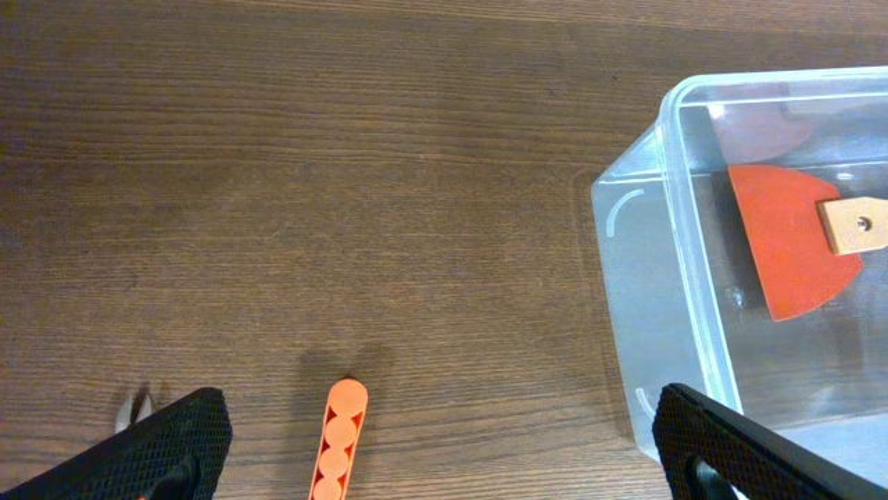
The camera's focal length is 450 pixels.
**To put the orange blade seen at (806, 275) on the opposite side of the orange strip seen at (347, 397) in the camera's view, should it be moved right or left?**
left

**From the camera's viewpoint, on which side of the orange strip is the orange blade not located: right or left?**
left

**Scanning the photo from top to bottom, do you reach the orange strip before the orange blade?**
no

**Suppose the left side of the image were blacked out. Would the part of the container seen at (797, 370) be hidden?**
no

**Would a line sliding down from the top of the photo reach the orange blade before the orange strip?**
yes

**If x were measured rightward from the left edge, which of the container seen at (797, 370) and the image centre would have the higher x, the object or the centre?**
the object

